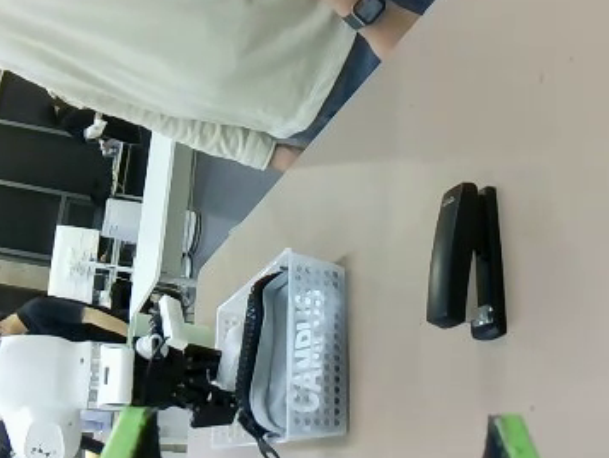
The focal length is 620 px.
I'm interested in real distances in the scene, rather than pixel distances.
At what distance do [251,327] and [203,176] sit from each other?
400.6 cm

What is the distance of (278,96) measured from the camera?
2.863ft

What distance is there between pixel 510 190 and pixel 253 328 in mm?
343

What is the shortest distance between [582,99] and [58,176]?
22.184 feet

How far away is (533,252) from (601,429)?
141mm

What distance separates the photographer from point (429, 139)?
0.589 metres

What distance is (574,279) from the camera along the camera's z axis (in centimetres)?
38.9

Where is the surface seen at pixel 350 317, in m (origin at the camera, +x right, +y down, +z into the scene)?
(0.052, 0.098, 0.682)

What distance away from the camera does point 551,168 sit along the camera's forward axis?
0.425 m

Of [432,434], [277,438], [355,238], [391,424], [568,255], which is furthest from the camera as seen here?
[355,238]

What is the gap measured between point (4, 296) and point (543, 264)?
21.962 feet

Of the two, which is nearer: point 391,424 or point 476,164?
point 476,164

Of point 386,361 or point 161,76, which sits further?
point 161,76

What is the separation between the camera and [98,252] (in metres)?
5.641

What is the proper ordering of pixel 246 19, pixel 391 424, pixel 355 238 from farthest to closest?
pixel 246 19, pixel 355 238, pixel 391 424

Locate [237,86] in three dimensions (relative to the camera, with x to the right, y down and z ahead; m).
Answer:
(-0.092, -0.199, 0.844)

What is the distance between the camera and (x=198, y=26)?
0.767 m

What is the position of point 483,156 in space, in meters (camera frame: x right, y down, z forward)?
(0.151, -0.061, 0.503)

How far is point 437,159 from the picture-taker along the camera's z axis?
56.7cm

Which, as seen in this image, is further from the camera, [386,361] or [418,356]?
[386,361]

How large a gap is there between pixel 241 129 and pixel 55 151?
6.174 meters

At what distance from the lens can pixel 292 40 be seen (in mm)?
816

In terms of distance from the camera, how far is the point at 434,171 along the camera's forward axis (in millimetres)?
572
